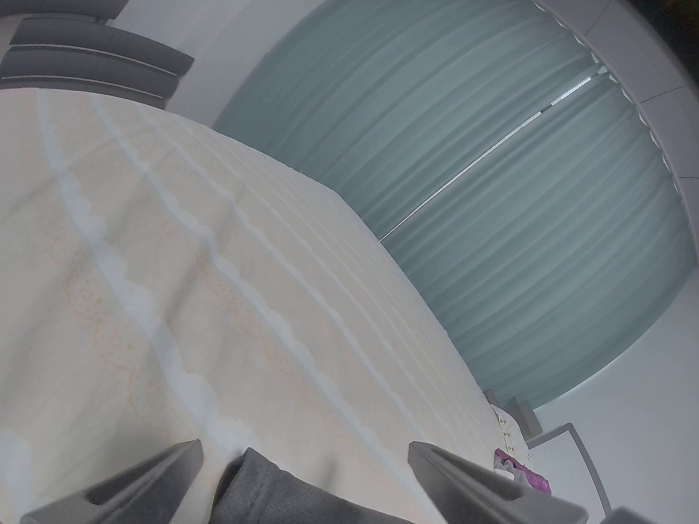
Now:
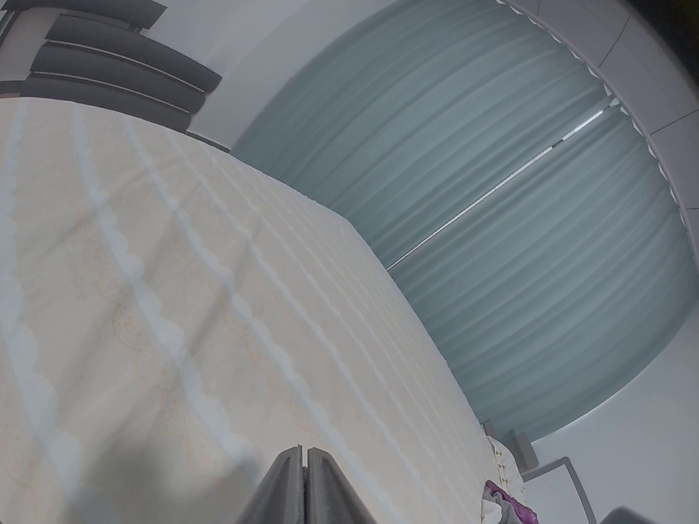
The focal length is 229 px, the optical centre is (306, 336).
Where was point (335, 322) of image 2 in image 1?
[334, 288]
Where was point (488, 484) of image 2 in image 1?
[498, 452]
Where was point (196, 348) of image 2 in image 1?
[172, 316]
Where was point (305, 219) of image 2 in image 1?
[292, 187]
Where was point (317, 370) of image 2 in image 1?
[320, 338]
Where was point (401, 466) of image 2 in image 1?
[418, 440]
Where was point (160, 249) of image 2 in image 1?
[128, 210]
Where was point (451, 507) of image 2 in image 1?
hidden
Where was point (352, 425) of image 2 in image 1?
[364, 397]
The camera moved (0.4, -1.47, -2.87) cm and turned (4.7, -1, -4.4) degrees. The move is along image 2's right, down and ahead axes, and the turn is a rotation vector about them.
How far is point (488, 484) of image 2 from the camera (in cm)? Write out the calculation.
In image 1: (498, 452)
Lens distortion: too large to triangulate
Estimated depth ~ 52.8 cm
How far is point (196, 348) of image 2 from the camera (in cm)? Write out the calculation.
In image 1: (172, 316)
Lens distortion: too large to triangulate
Estimated depth ~ 14.0 cm
